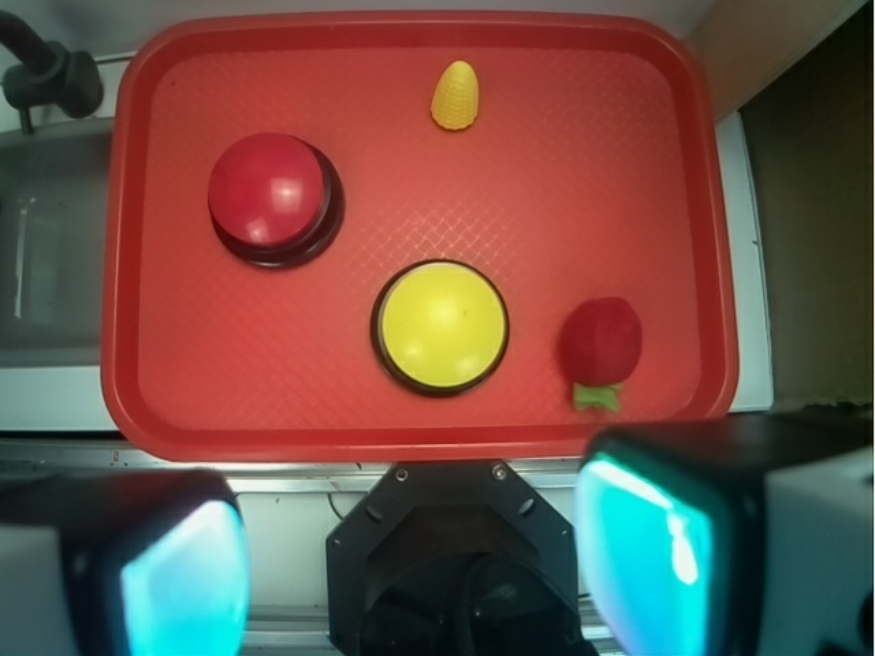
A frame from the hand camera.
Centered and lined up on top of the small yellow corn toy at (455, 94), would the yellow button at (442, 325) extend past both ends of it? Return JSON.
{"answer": "yes"}

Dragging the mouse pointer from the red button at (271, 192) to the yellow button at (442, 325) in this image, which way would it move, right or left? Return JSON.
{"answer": "right"}

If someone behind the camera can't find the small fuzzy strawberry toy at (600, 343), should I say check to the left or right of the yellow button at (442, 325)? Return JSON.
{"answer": "right"}

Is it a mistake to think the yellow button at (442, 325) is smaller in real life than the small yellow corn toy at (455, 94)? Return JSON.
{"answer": "yes"}

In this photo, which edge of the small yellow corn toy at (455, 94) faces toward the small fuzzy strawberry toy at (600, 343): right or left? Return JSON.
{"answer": "right"}

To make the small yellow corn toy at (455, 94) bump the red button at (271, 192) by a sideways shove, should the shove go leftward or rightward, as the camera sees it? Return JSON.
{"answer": "leftward"}

